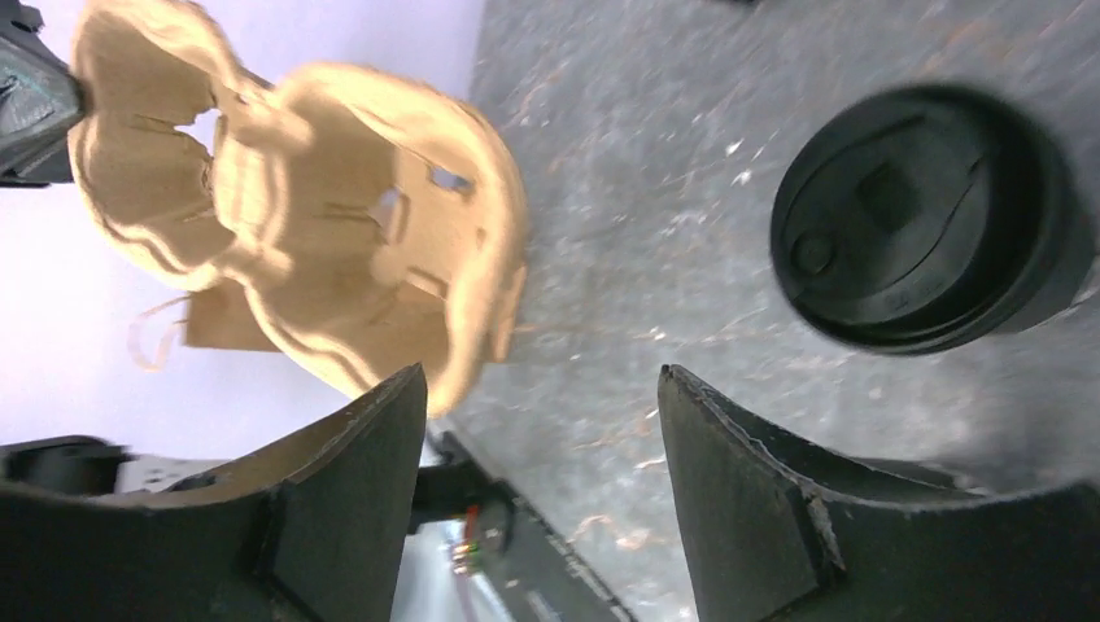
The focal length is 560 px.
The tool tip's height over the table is 0.221 m.
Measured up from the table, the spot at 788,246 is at 0.120 m.
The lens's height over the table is 0.301 m.
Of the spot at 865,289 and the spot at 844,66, the spot at 844,66 is lower.
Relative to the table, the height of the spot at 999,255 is 0.116 m.
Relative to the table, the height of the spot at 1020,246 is 0.113 m.
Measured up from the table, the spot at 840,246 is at 0.121 m.
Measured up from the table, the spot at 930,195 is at 0.122 m.
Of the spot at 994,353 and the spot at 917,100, the spot at 917,100 is higher.
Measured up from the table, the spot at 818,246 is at 0.121 m.
